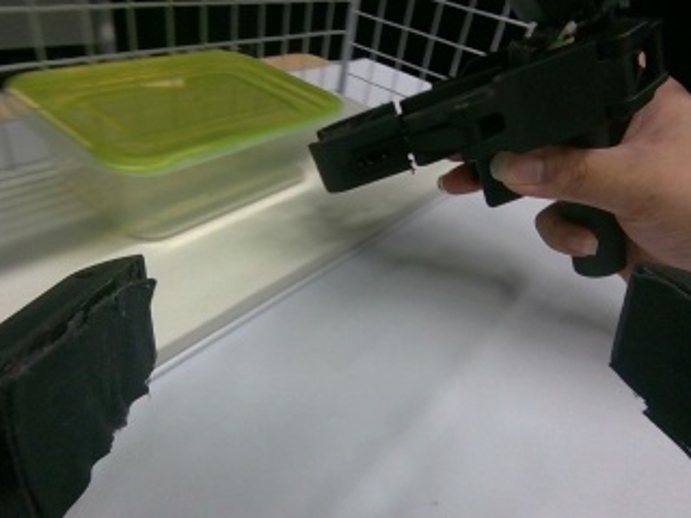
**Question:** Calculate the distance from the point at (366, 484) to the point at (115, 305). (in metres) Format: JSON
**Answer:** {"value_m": 0.126}

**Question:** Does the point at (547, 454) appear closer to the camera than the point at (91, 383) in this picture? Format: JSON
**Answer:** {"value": false}

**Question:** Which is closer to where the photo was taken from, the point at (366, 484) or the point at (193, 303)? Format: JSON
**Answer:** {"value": "point at (366, 484)"}

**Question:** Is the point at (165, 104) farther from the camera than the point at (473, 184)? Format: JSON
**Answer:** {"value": true}

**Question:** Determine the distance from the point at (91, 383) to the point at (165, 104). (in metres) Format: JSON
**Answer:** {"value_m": 0.270}

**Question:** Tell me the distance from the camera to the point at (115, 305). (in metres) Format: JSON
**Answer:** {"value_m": 0.076}

